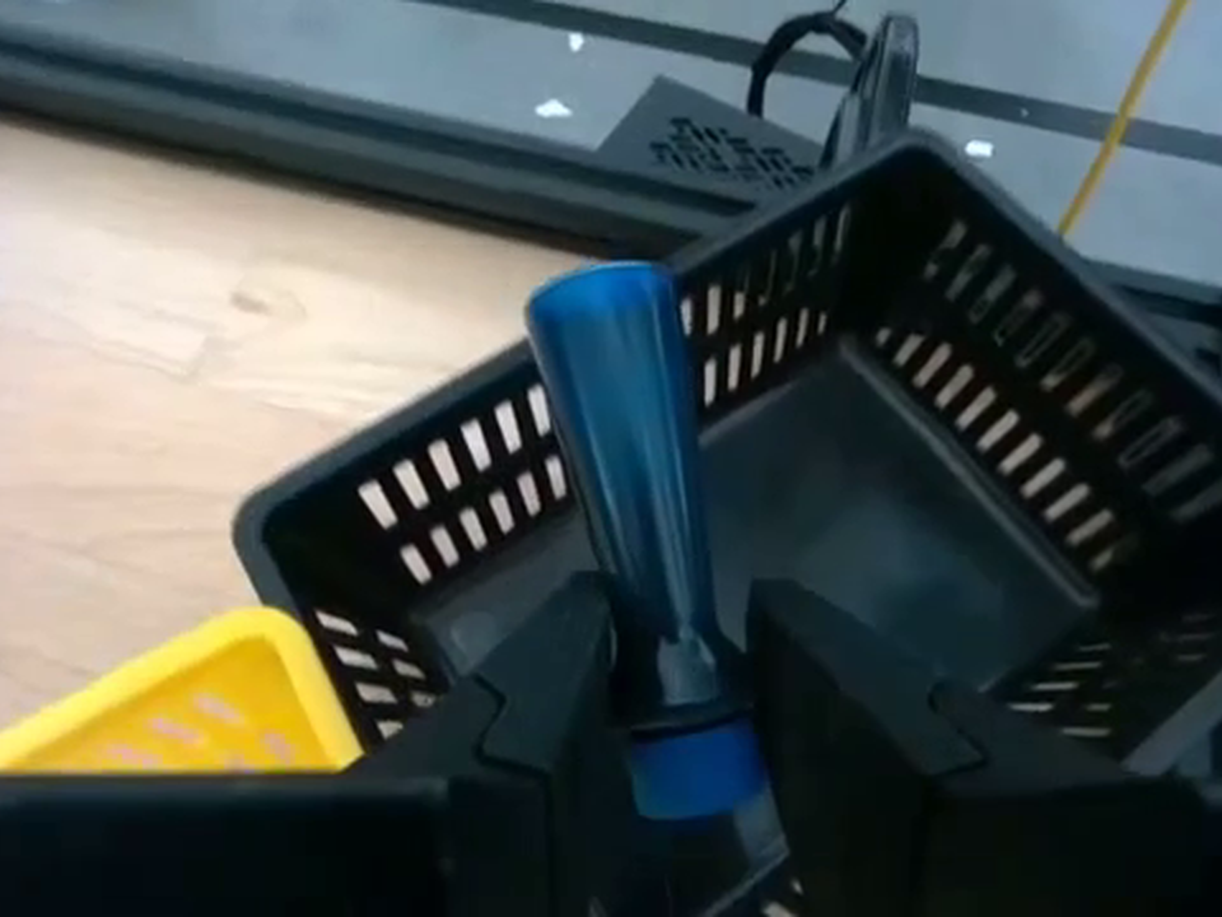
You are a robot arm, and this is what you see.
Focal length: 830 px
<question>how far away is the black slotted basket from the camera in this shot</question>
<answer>188 millimetres, roughly.</answer>
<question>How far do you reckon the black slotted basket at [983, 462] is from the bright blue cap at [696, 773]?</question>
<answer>Best guess: 130 millimetres.</answer>
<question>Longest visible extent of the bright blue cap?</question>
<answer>Estimated 14 millimetres.</answer>
